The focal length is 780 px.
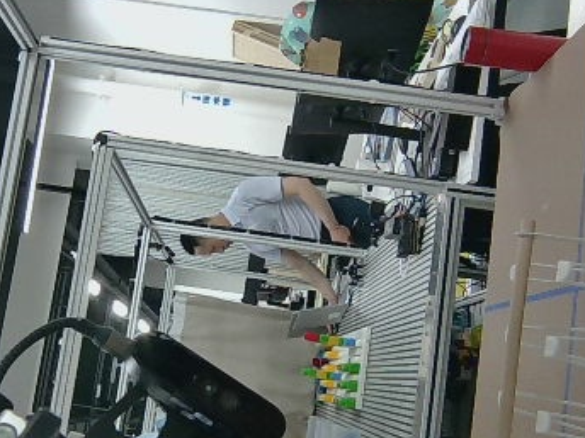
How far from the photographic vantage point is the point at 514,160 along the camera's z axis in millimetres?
1465

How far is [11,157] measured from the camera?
155.3 cm

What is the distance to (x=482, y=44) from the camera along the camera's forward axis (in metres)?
1.409

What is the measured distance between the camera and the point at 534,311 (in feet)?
4.072

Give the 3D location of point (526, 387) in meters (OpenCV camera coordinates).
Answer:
(0.357, 0.260, 1.222)

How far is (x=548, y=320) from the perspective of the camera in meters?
1.180

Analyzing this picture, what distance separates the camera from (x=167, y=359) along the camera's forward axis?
40.9 cm

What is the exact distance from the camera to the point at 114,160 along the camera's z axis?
2.339 metres

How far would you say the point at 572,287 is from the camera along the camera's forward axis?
43.95 inches

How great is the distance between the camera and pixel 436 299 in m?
1.807

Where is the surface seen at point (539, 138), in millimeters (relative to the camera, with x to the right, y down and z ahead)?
(406, -132, 1349)
